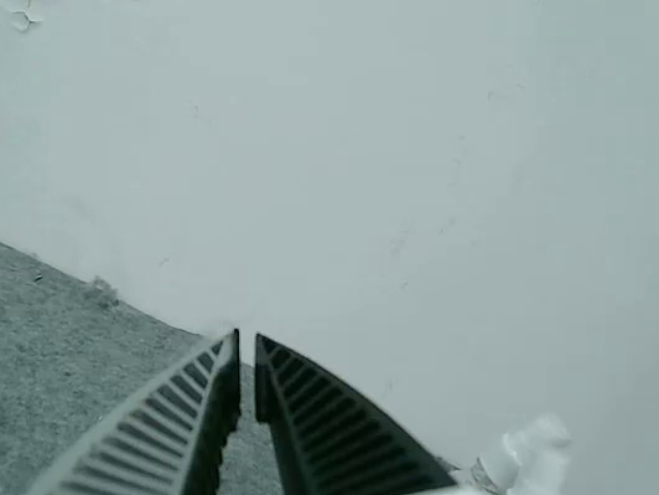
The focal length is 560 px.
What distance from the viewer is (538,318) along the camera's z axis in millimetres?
432

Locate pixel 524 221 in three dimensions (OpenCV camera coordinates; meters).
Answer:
(0.139, -0.018, 0.410)

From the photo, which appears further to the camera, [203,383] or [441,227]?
[441,227]

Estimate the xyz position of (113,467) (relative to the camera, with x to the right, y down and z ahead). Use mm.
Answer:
(-33, 33, 84)

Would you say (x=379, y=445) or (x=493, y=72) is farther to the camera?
(x=493, y=72)

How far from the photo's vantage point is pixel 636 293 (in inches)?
16.43

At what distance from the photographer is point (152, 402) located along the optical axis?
0.329 feet

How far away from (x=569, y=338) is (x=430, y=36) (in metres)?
0.243

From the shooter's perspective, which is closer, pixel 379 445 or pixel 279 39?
pixel 379 445

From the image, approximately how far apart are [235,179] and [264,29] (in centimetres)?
10.6

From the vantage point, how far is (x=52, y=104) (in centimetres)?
41.0

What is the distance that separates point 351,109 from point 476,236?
0.424 ft

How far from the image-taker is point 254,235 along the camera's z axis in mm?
429

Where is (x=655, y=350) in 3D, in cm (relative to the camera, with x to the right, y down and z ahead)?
(24.0, 7.6, 42.8)

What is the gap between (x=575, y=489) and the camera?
1.526 feet

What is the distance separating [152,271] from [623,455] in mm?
399

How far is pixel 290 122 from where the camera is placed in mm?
398

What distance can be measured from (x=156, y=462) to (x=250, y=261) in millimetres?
352

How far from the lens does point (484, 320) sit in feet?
1.434

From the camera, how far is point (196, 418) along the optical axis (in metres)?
0.099

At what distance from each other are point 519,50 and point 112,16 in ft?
0.907
